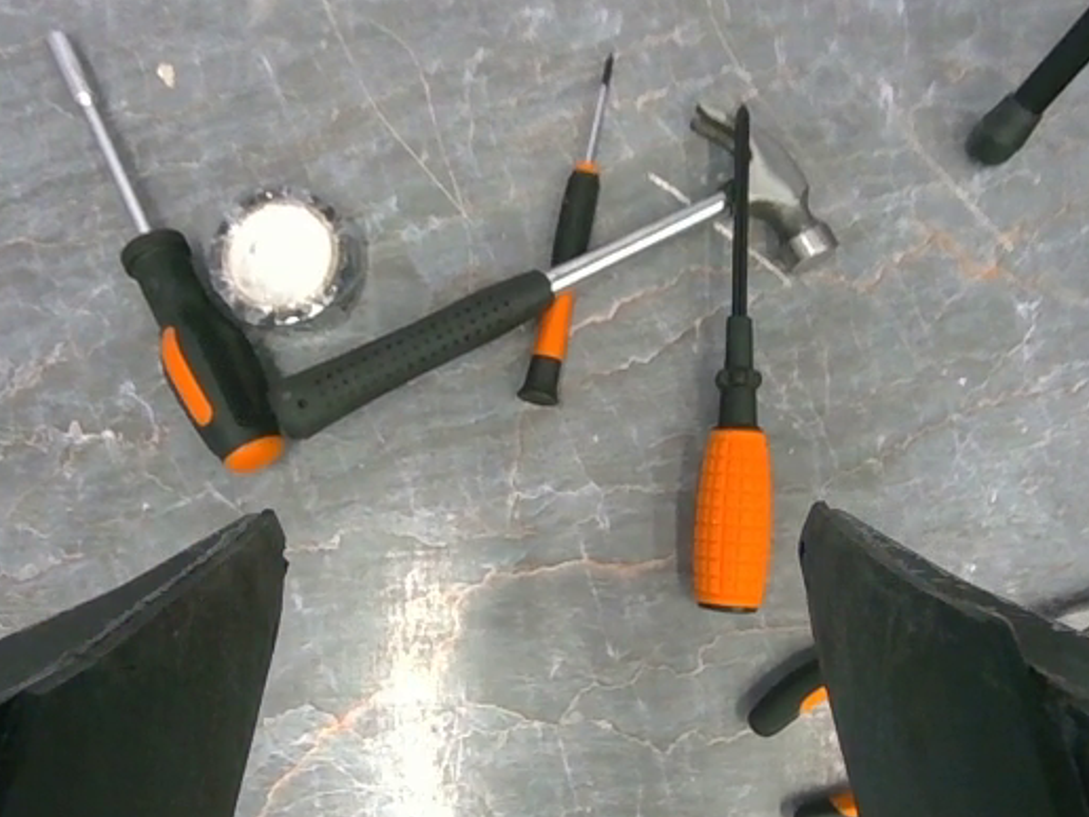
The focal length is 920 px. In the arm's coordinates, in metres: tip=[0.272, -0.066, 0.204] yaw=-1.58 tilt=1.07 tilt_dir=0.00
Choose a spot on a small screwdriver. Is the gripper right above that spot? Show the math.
Small screwdriver: pixel (539, 391)
Spot straight below the gripper: (555, 569)
Gap right in the image ≈ -0.006 m
Gap up in the image ≈ 0.064 m
Image right, in the arm's axes = (cos(yaw), sin(yaw)) = (cos(-1.58), sin(-1.58)) = (-0.009, -1.000)
Image up, in the arm's axes = (-sin(yaw), cos(yaw)) = (1.000, -0.009)
Move = gap right × image right + gap up × image up = -0.006 × (-0.009, -1.000) + 0.064 × (1.000, -0.009) = (0.064, 0.005) m
Target = tip + move = (0.272, -0.066) + (0.064, 0.005) = (0.336, -0.061) m
Distance to move = √(0.064² + 0.005²) = 0.064 m
Lined up (within 0.02 m)? 0.064 ≥ 0.02, so no
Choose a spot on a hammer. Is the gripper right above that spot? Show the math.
Hammer: pixel (309, 397)
Spot straight below the gripper: (555, 569)
Gap right in the image ≈ -0.084 m
Gap up in the image ≈ 0.057 m
Image right, in the arm's axes = (cos(yaw), sin(yaw)) = (cos(-1.58), sin(-1.58)) = (-0.009, -1.000)
Image up, in the arm's axes = (-sin(yaw), cos(yaw)) = (1.000, -0.009)
Move = gap right × image right + gap up × image up = -0.084 × (-0.009, -1.000) + 0.057 × (1.000, -0.009) = (0.058, 0.083) m
Target = tip + move = (0.272, -0.066) + (0.058, 0.083) = (0.330, 0.017) m
Distance to move = √(0.058² + 0.083²) = 0.101 m
Lined up (within 0.02 m)? 0.101 ≥ 0.02, so no
